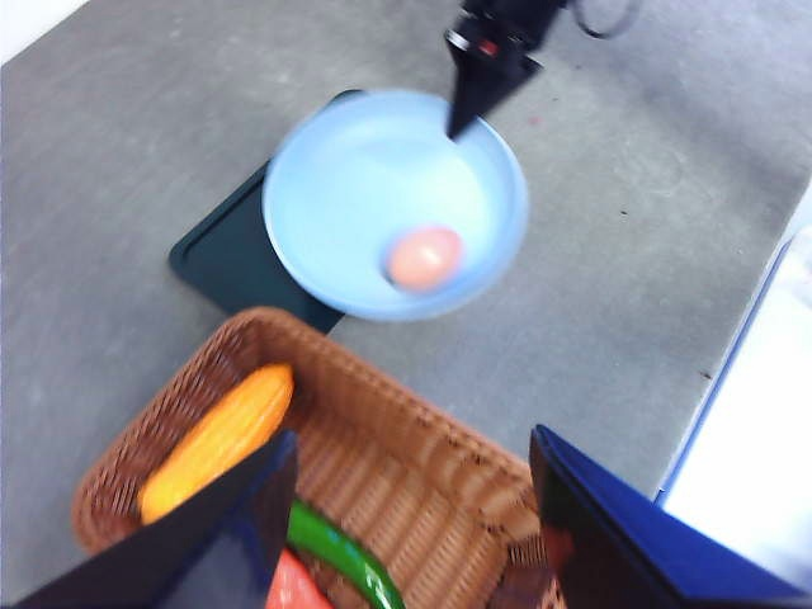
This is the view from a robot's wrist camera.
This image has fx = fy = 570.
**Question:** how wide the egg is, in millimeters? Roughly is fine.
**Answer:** 57 mm

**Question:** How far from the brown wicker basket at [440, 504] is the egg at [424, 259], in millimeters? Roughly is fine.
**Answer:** 182 mm

